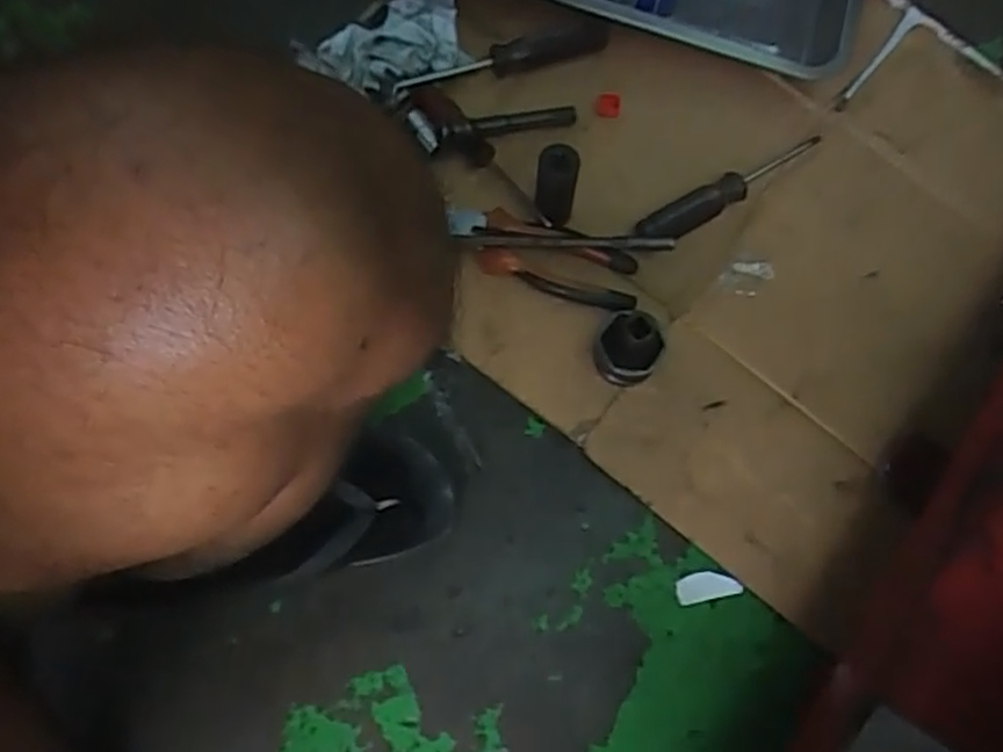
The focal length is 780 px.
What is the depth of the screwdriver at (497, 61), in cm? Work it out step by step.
Opposite edges: (392, 87), (609, 32)
True size parallel to the image plane ≈ 19.4 cm
Size in pixels = √((609 - 392)² + (87 - 32)²) = 224 px
Distance = focal length · true size / size in pixels = 780 · 19.4 / 224 = 67.6 cm
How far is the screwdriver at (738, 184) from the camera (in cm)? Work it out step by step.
Opposite edges: (638, 237), (821, 138)
True size parallel to the image plane ≈ 17.3 cm
Size in pixels = √((821 - 638)² + (237 - 138)²) = 208 px
Distance = focal length · true size / size in pixels = 780 · 17.3 / 208 = 64.9 cm
